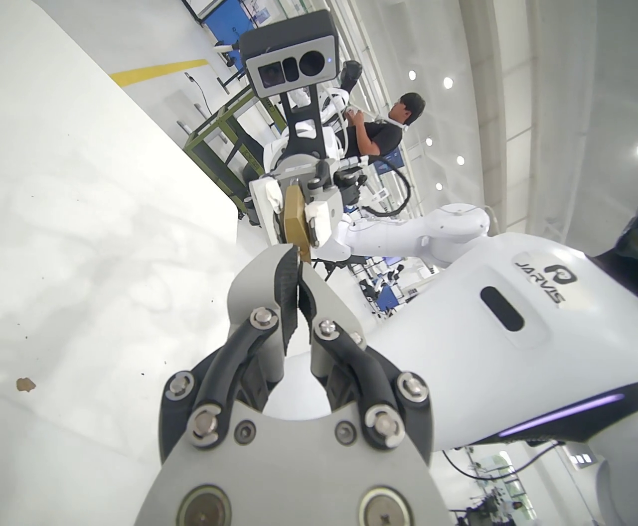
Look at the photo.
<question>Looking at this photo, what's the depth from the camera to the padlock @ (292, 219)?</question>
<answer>about 12.6 cm</answer>
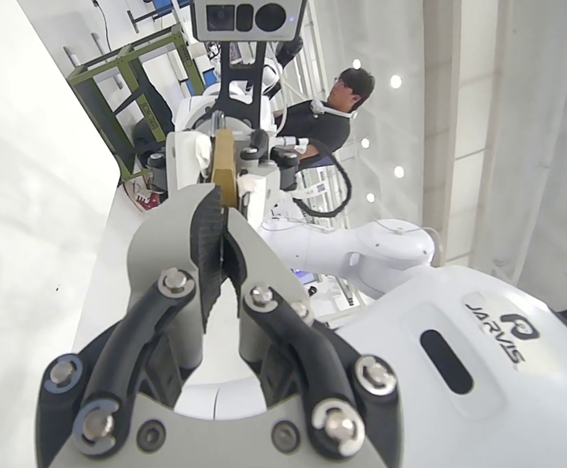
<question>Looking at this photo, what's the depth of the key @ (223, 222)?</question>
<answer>about 12.0 cm</answer>
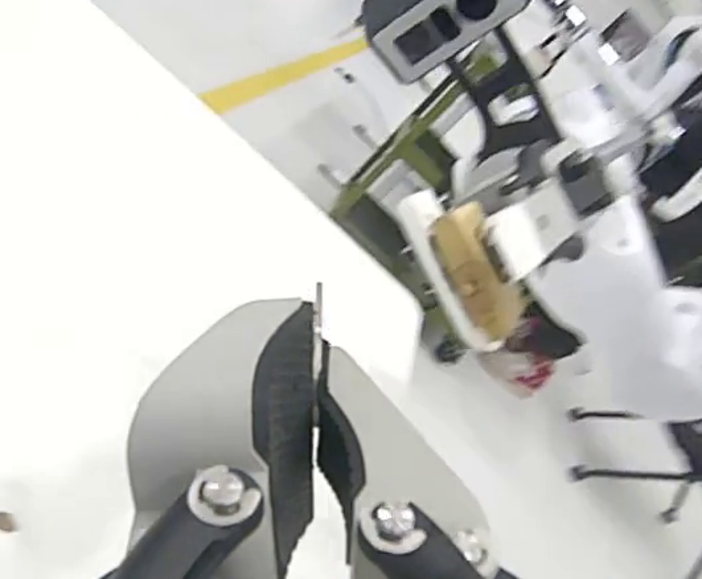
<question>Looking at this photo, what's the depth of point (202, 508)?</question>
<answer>about 8.3 cm</answer>
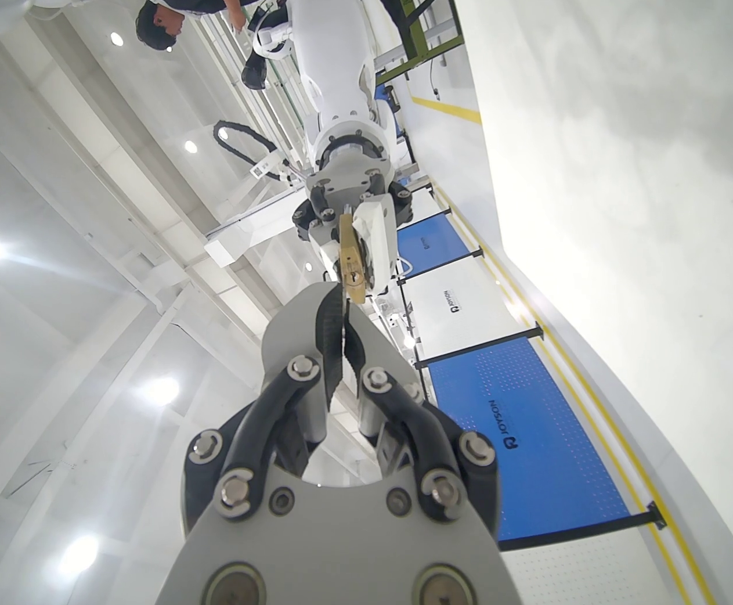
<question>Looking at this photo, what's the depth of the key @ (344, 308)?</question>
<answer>about 12.2 cm</answer>
